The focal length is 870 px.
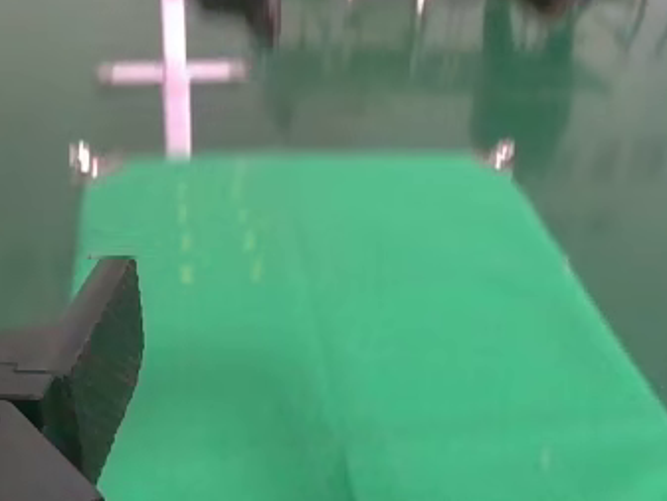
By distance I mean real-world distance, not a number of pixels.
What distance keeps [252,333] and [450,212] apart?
14.04 inches

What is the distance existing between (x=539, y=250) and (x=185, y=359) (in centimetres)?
47.5

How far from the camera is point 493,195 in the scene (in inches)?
48.04

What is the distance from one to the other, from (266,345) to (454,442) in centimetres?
24.0

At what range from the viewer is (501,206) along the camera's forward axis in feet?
3.92

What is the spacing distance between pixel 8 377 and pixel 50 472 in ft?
0.07

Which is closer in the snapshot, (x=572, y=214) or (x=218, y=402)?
(x=218, y=402)

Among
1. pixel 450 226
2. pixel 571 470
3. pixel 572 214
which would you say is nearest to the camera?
pixel 571 470

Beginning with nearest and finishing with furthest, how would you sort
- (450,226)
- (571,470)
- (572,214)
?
(571,470) → (450,226) → (572,214)

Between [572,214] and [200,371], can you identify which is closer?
[200,371]

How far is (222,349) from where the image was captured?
3.148 ft

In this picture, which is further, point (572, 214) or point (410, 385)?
point (572, 214)

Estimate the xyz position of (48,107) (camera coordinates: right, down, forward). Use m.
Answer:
(-0.989, -0.497, 3.032)

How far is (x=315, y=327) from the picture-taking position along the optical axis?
0.99m

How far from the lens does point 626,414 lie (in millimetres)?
875

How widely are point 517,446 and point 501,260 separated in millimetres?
312

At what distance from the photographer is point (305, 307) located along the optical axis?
1.01 metres

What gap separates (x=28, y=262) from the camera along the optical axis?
7.595 ft

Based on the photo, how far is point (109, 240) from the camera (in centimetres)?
112.9

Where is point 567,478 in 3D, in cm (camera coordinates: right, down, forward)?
(22.1, 21.5, 80.9)

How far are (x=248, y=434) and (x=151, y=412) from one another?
105 mm

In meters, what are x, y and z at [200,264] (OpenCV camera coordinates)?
(-0.164, 0.017, 1.087)

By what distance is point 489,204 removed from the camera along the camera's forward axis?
1.20 m
